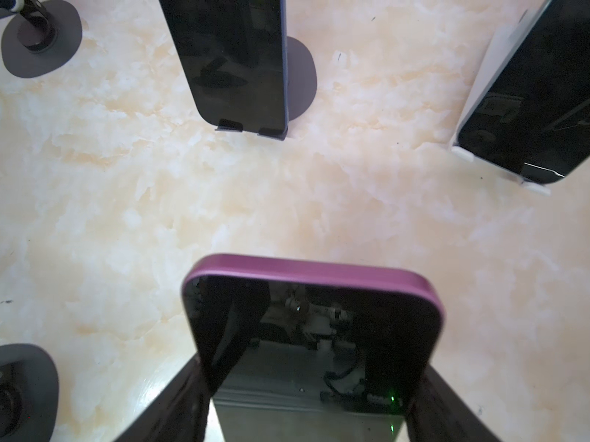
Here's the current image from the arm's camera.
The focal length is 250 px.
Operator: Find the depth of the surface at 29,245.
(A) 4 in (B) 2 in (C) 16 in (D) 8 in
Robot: D
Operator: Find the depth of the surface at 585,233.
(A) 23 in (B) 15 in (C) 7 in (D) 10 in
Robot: C
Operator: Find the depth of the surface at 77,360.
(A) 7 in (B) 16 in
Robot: A
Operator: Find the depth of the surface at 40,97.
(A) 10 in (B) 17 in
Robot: A
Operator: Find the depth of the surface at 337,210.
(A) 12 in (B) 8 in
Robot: B
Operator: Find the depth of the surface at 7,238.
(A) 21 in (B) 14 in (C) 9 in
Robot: C
